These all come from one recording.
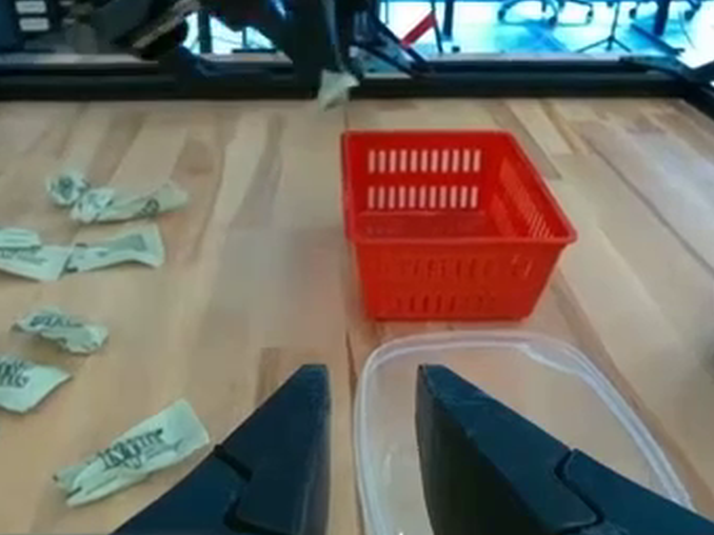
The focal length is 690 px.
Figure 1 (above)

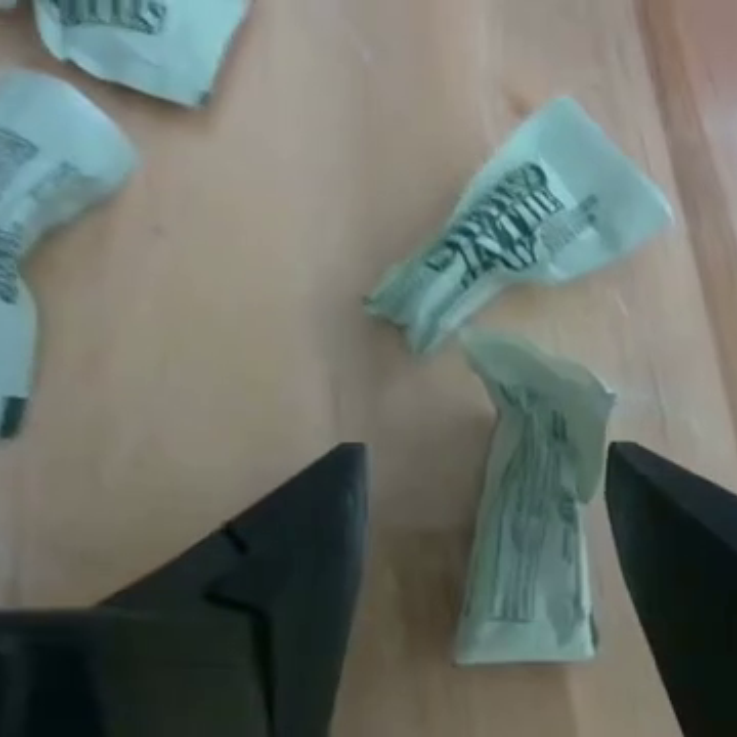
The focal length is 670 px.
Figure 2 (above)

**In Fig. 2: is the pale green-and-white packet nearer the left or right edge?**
right

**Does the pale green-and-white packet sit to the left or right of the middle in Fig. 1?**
left

